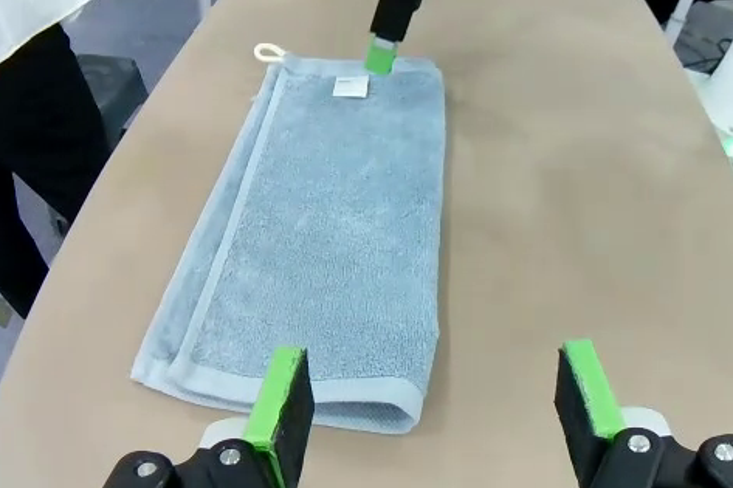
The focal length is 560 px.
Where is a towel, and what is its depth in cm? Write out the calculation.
Pixel: (313, 250)
Opposite edges: (201, 215), (437, 252)
Size in the image = sqrt((437 - 201)^2 + (252 - 215)^2) = 239 px
Physical size ≈ 17.8 cm
Distance = focal length * physical size / size in the image = 560 * 17.8 / 239 = 41.7 cm
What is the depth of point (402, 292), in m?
0.38
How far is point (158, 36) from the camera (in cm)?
206.7
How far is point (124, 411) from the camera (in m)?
0.29
